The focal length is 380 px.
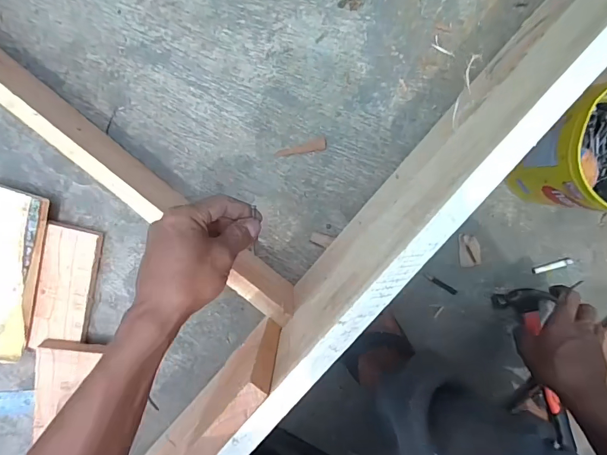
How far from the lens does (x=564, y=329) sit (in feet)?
1.470

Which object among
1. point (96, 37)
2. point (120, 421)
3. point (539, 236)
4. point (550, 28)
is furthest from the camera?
point (539, 236)

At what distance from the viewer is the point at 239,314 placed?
558 mm

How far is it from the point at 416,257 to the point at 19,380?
1.971 ft

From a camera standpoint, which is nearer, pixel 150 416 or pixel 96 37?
pixel 96 37

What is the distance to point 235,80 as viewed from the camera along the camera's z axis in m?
0.522

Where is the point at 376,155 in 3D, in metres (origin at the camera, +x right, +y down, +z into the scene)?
(0.104, -0.103, 0.543)

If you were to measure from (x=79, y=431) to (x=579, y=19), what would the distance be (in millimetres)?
543

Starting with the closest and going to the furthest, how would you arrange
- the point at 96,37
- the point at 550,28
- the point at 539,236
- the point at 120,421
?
the point at 120,421 → the point at 550,28 → the point at 96,37 → the point at 539,236

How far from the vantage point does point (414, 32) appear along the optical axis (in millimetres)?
517

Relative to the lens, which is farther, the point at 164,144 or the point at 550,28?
the point at 164,144

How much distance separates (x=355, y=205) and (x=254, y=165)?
0.509 ft

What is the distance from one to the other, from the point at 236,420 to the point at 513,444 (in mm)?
195

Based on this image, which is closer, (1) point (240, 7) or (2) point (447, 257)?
(1) point (240, 7)

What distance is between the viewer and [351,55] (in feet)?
1.707

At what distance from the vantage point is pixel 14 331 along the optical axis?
514 millimetres

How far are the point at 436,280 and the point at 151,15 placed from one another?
0.540 meters

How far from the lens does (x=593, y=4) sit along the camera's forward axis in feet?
1.207

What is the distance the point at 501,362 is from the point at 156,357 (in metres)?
0.531

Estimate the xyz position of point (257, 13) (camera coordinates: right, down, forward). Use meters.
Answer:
(-0.061, -0.283, 0.510)

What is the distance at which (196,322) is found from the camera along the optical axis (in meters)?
0.559

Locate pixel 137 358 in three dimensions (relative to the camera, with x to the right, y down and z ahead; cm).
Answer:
(-11.6, 9.1, 26.6)

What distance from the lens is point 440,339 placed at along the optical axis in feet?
1.901
